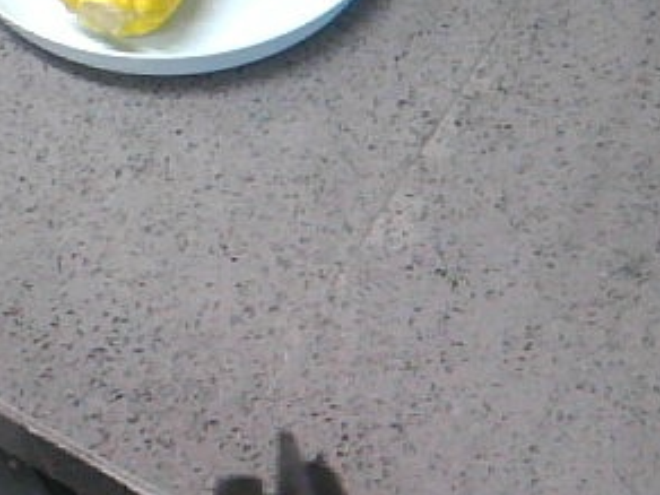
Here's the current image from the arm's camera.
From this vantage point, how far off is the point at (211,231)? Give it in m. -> 0.383
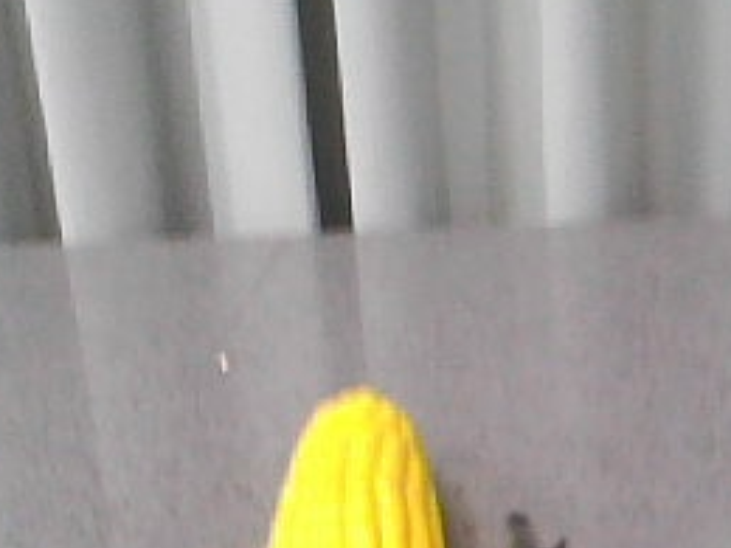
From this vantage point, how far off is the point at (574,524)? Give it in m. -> 0.452
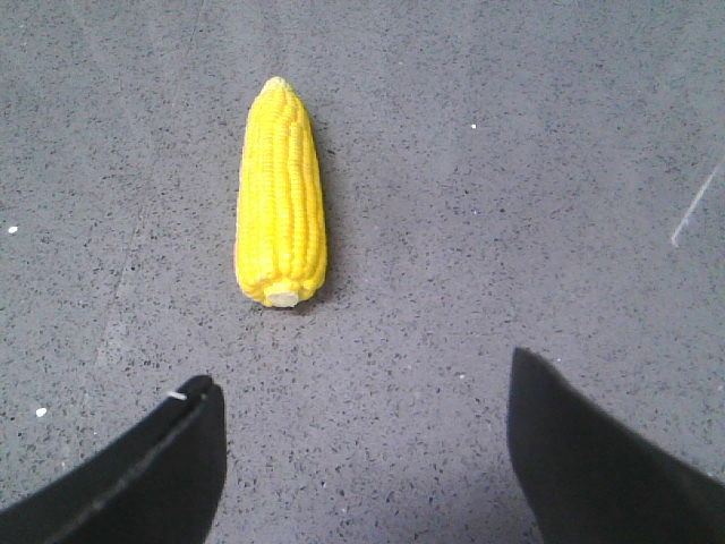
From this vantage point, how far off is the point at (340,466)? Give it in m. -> 0.274
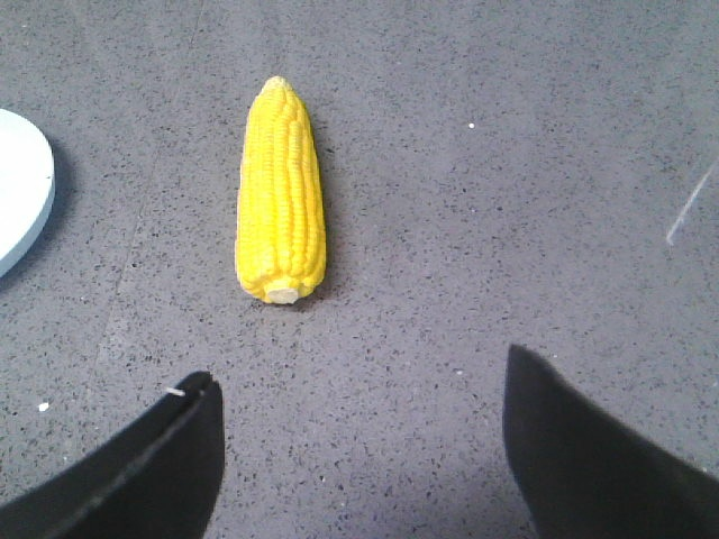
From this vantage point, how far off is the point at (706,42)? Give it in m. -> 0.461
